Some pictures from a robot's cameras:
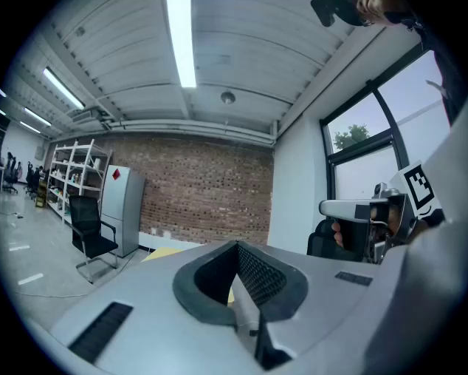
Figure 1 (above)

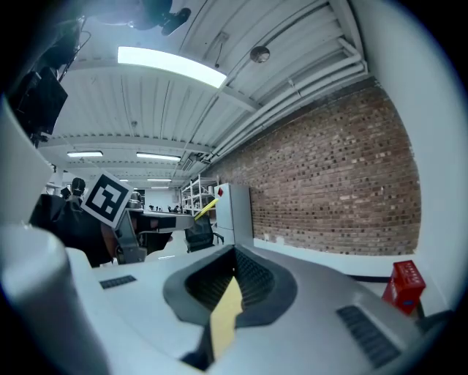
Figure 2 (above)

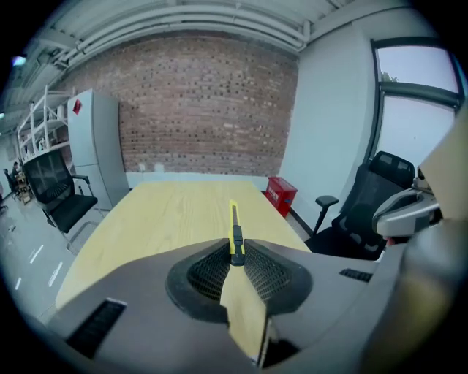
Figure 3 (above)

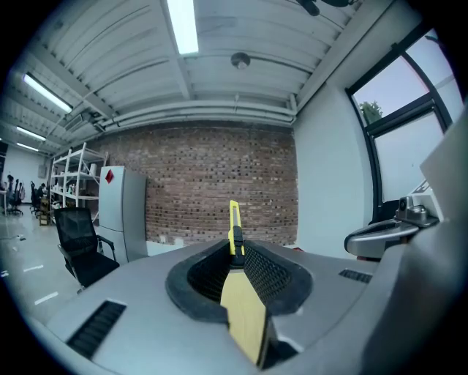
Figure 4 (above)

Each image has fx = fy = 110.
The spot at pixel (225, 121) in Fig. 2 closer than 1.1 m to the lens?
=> No
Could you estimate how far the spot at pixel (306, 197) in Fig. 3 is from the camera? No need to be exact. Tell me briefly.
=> About 1.4 m.
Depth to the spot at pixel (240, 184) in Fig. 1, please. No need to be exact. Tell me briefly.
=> Maybe 2.2 m.
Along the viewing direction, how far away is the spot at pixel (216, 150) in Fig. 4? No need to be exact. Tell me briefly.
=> About 1.7 m.
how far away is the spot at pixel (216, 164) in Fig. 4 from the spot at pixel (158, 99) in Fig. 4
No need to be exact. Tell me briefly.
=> It's about 1.7 m.
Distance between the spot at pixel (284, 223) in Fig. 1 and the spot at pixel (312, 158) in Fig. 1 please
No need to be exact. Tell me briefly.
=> Estimated: 1.1 m.
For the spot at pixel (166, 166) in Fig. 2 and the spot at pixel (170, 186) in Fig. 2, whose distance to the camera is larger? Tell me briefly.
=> Farther: the spot at pixel (170, 186) in Fig. 2
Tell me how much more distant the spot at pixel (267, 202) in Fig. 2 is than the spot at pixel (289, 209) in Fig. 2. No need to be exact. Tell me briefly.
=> 0.3 m behind.
